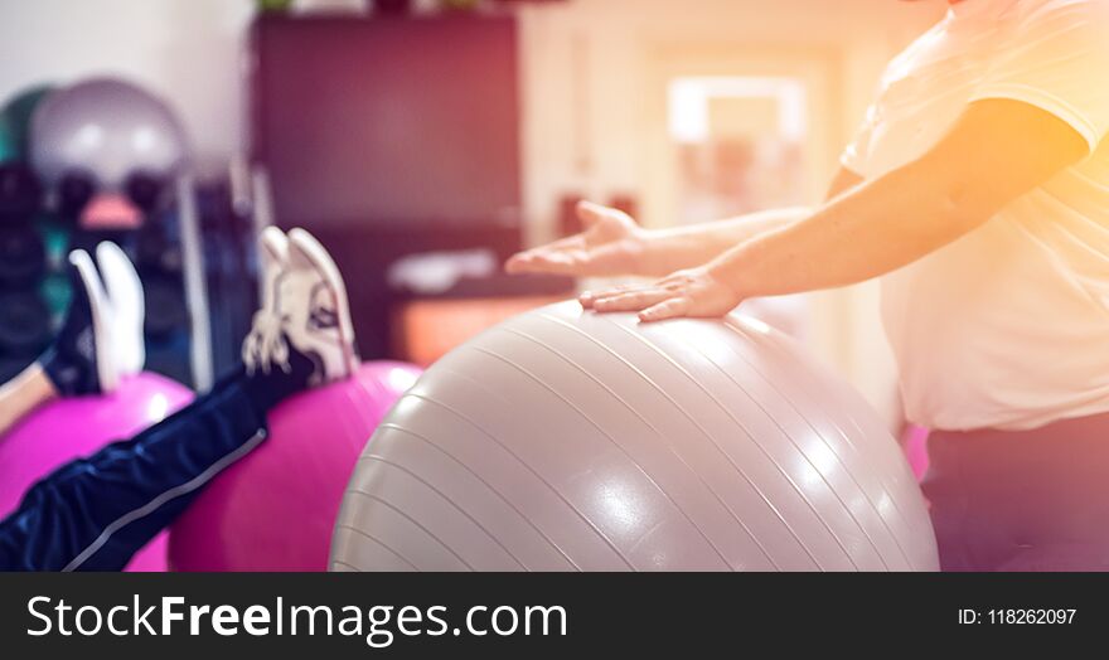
**Question:** Is the white sneaker near (x=316, y=309) small enough across to fit a 0.2 ft opening? Yes or no?
**Answer:** no

**Question:** how long the white sneaker near (x=316, y=309) in real life
**Answer:** approximately 0.9 ft

**Question:** closer one? the silver exercise ball near (x=629, y=459) / the white sneaker near (x=316, y=309)
**Answer:** the silver exercise ball

